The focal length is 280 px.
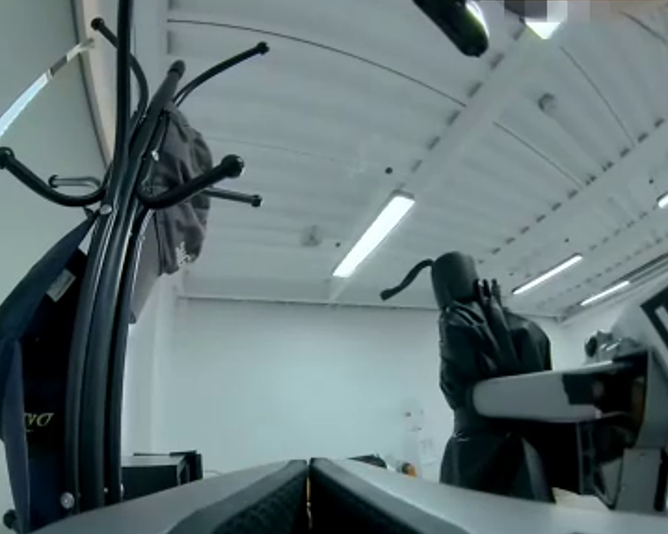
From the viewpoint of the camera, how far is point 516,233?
3176 mm

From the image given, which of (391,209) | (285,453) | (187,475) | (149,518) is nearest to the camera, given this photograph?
(149,518)

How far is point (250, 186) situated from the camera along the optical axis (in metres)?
2.172

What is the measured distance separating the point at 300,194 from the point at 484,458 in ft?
7.682

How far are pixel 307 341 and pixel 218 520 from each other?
346.2 cm

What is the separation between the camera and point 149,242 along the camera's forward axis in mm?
297

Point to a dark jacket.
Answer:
(26, 374)

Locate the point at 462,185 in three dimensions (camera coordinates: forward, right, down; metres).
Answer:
(2.455, 1.135, -0.754)

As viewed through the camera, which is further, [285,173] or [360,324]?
[360,324]

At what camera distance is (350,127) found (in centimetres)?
188.5

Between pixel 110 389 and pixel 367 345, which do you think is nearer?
pixel 110 389

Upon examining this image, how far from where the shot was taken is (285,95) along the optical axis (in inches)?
63.88

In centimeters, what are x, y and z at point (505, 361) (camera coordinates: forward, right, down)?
(16.9, 11.7, 5.9)

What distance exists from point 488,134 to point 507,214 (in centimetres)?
117.0

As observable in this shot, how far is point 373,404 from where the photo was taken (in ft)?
10.620

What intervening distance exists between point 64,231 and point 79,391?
1305 millimetres

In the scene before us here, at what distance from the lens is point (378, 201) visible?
2552 mm

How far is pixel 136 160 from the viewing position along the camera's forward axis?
0.271 metres

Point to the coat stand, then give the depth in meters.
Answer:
(106, 326), 0.186 meters
